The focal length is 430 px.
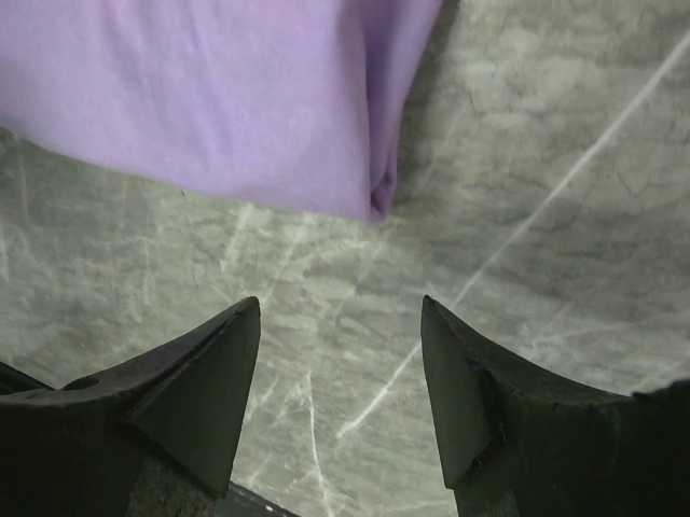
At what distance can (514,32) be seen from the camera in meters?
0.130

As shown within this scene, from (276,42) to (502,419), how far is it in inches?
4.64

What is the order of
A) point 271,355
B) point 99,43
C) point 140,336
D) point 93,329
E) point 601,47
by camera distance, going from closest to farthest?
point 601,47 < point 99,43 < point 271,355 < point 140,336 < point 93,329

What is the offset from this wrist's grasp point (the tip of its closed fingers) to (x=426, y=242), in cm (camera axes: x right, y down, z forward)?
(3.5, -2.4, 2.4)

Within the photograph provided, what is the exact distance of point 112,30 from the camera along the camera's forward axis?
0.549ft

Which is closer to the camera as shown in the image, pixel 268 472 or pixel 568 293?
pixel 568 293

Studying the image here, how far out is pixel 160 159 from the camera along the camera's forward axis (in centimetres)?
17.7

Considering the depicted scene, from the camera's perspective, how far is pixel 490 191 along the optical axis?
154mm

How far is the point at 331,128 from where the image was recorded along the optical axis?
12.8 centimetres

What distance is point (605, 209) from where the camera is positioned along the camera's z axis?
0.141 meters

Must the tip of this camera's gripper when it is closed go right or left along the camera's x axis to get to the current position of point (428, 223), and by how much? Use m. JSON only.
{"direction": "right", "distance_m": 0.035}

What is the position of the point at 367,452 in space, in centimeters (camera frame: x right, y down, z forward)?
(0.8, 11.5, 24.7)

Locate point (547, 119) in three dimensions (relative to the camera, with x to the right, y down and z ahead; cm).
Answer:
(6.3, -4.5, 13.7)

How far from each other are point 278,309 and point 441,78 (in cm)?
13.9

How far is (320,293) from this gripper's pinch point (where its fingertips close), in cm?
5.9

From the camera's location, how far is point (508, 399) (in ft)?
0.214

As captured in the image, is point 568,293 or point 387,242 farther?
point 387,242

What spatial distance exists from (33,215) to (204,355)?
0.863 ft

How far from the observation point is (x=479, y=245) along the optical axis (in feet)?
0.540

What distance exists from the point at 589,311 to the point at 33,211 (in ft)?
1.075

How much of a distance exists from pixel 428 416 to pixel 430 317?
0.355 feet

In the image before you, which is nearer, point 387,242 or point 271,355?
point 387,242

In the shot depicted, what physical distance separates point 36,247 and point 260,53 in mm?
260

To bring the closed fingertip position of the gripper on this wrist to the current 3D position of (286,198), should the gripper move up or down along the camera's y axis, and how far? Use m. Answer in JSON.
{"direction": "up", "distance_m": 0.040}

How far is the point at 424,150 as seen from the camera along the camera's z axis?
0.158 m

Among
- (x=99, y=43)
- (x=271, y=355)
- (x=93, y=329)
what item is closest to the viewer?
(x=99, y=43)

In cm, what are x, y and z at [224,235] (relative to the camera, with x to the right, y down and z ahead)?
(-6.6, -1.1, 21.7)
